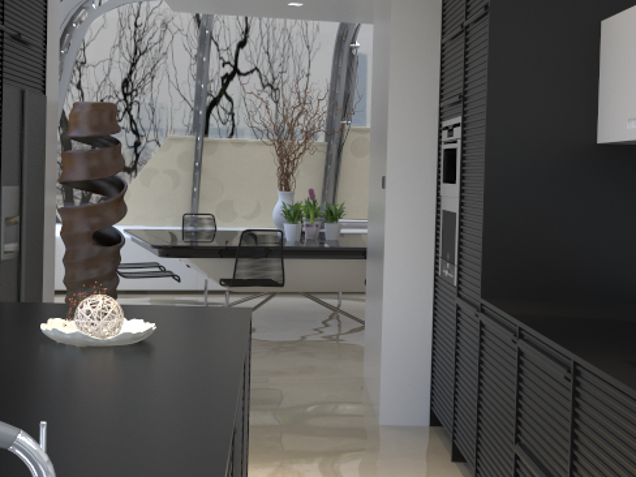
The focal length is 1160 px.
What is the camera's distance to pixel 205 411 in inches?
95.6

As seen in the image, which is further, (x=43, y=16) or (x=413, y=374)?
(x=43, y=16)

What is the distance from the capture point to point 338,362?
8389mm

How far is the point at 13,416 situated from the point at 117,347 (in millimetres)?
937

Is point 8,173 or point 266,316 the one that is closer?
point 8,173

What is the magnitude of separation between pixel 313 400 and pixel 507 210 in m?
2.50

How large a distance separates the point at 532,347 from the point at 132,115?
30.6 ft

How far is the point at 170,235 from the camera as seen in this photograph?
10.7 metres

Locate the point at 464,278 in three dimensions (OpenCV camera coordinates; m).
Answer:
(0.68, 0.18, 5.38)

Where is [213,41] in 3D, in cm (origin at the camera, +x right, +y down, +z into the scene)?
(-114, -215, 1255)

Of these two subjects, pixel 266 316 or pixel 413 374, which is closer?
pixel 413 374

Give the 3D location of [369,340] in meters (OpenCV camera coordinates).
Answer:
(0.32, 0.64, 7.31)

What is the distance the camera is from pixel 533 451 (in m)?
3.89

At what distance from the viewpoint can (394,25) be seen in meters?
6.22

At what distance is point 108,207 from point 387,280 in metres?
2.59

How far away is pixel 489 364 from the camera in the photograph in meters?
4.69

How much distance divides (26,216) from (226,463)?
5022 millimetres

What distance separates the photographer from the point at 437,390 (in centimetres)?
612

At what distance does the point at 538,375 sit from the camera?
3.86 m

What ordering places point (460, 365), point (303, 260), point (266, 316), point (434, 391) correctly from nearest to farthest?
1. point (460, 365)
2. point (434, 391)
3. point (303, 260)
4. point (266, 316)

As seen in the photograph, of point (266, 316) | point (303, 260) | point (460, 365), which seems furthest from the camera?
point (266, 316)

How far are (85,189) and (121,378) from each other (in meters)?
5.83

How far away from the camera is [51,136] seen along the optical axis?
741 cm
